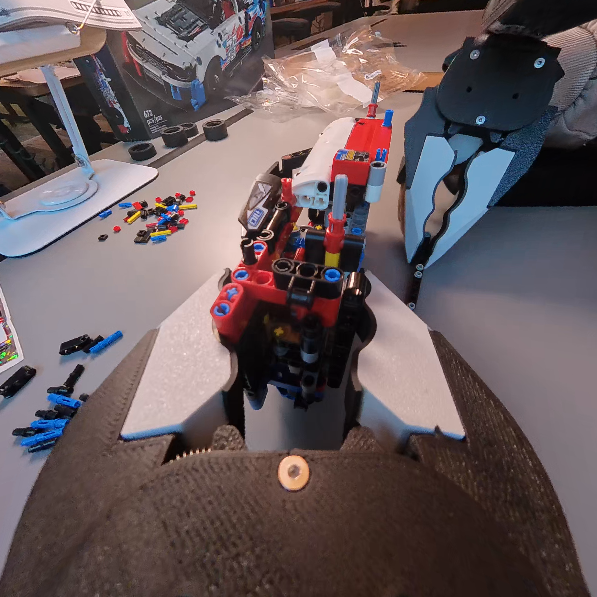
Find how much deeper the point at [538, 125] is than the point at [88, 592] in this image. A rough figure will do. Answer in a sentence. The range offset of the point at [538, 125] beyond the point at [88, 592] is 15 centimeters.
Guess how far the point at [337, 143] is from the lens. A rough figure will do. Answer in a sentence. The point at [337, 143] lies at roughly 14 centimeters from the camera.
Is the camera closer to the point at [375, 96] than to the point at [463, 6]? Yes
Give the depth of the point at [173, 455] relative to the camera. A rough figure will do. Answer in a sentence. Seen from the camera, the point at [173, 455] lies at a depth of 6 centimeters.
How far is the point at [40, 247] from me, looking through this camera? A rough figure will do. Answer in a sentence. Seen from the camera, the point at [40, 247] lies at a depth of 30 centimeters.
